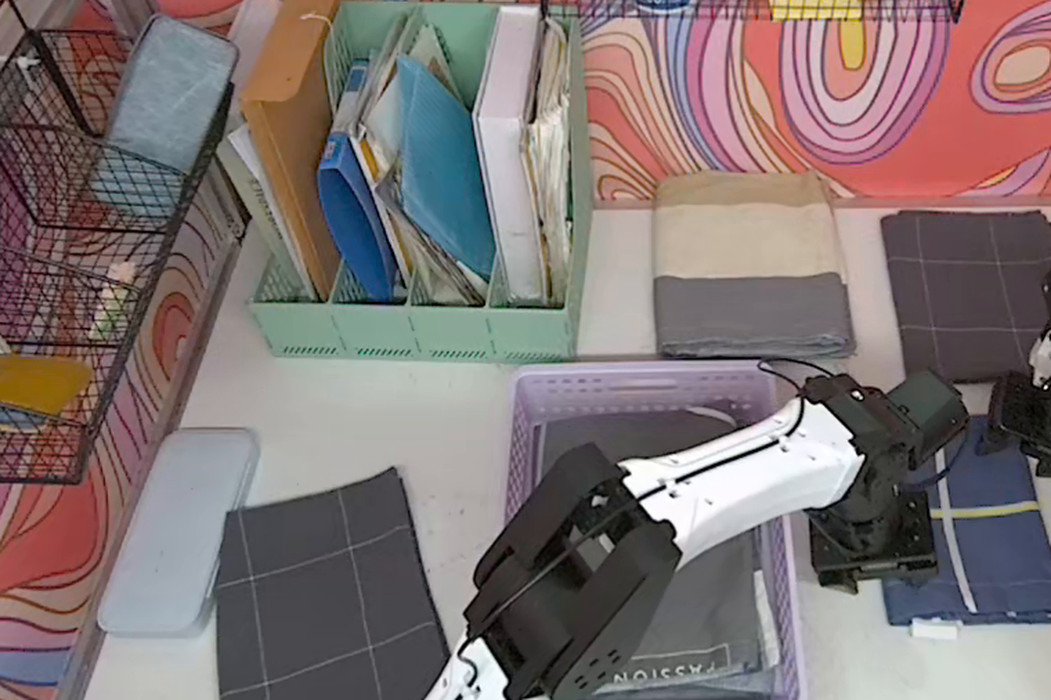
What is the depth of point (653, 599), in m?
0.556
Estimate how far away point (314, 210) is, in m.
0.973
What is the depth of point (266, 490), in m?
0.992
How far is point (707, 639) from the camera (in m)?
0.871
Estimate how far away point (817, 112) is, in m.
1.177
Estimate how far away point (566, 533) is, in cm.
58.1
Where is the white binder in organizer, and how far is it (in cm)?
(506, 101), 94.9 cm
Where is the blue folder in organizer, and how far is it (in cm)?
(347, 195), 97.0 cm
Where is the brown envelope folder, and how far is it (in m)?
(293, 93), 0.845 m
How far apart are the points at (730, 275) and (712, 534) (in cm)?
58.1
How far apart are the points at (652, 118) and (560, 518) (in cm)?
68.5
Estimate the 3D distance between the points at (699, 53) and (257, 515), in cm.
65.3
